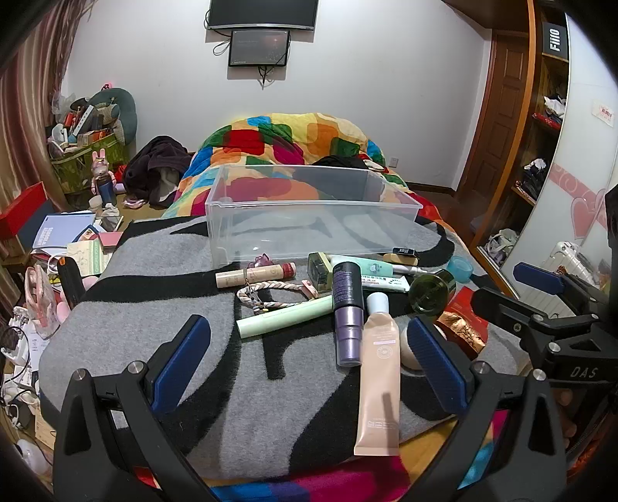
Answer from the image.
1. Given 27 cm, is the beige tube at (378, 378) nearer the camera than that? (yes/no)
yes
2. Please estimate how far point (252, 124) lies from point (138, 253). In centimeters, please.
approximately 77.9 cm
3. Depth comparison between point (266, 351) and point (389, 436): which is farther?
point (266, 351)
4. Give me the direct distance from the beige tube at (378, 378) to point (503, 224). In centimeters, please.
approximately 171.4 cm
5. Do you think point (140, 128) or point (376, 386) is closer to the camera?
point (376, 386)
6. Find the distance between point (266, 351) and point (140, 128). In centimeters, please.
approximately 196.0 cm
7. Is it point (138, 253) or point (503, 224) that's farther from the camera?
point (503, 224)
